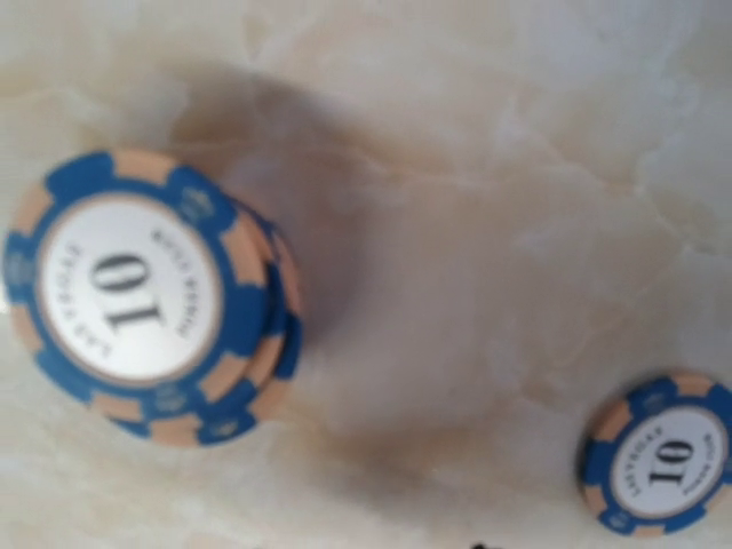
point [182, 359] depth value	3.2 inches
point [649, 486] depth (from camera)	4.5 inches
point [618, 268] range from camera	4.2 inches
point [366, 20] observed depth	3.7 inches
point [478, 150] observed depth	4.0 inches
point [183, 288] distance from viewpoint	3.1 inches
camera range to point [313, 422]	4.4 inches
